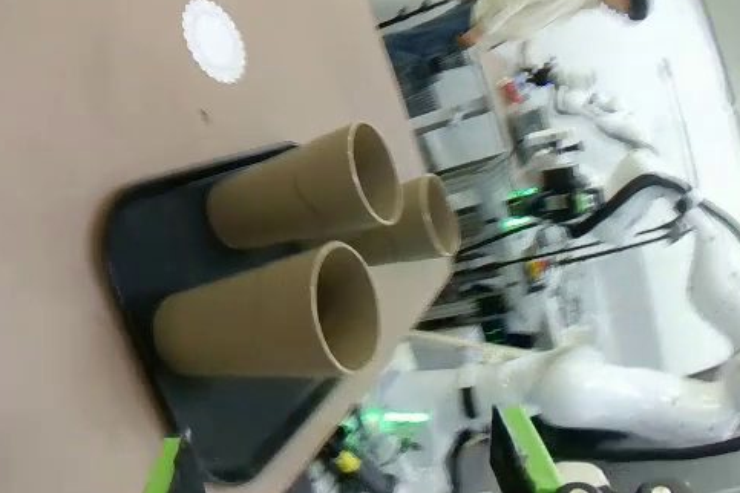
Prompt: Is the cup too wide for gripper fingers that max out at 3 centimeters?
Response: yes

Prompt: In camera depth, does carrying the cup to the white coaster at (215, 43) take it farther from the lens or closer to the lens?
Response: farther

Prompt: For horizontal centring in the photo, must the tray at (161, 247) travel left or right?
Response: right

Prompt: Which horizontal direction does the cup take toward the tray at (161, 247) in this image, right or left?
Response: left

